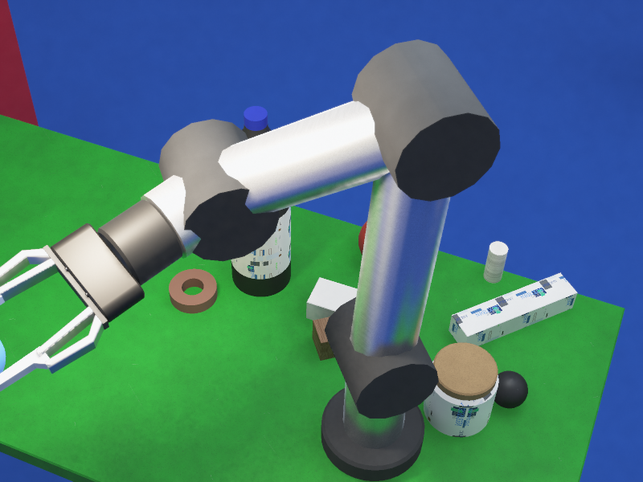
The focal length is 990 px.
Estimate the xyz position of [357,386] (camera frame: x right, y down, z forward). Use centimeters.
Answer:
(4.0, 16.2, 110.5)

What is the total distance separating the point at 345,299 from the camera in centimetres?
140.0

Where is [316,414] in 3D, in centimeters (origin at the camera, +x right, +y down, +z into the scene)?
(-0.7, 23.0, 131.3)

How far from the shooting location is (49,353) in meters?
0.94

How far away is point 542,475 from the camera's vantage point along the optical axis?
125.8cm

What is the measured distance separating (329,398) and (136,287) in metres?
0.45

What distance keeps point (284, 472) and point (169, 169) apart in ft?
1.48

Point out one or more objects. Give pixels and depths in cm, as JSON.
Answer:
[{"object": "ball", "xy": [511, 390], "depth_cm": 129.1}, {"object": "box", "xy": [513, 311], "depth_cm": 139.2}, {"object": "jar", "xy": [462, 390], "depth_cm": 122.5}]

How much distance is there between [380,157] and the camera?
896 millimetres

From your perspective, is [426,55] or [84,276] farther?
[84,276]

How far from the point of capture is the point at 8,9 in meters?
2.22

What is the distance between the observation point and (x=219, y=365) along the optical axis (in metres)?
1.36

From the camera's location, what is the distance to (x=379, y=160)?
0.90 metres

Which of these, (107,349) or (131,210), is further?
(107,349)

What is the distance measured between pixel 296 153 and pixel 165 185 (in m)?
0.15

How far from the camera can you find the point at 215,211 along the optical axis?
3.191 feet

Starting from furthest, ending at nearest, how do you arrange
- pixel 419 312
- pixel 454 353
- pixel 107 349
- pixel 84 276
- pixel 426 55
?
pixel 107 349, pixel 454 353, pixel 419 312, pixel 84 276, pixel 426 55

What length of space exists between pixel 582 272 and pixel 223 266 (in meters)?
1.53
